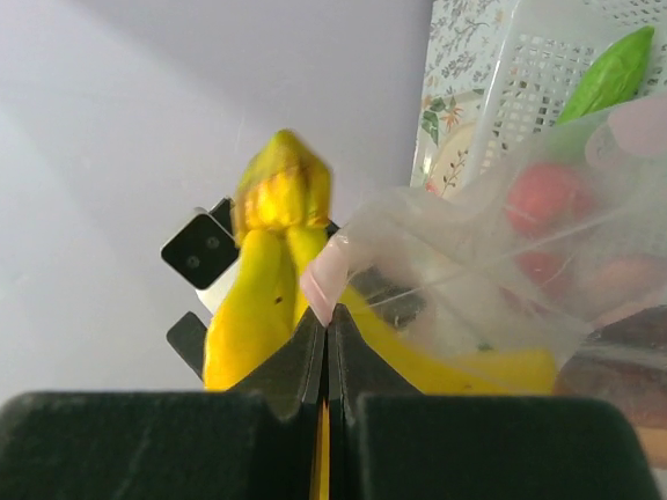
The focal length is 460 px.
which farther point [545, 203] vs point [419, 119]: point [419, 119]
measured depth of point [116, 382]: 815 millimeters
viewer distance to point [181, 302]: 823 millimeters
point [165, 132] range from camera: 787 millimeters
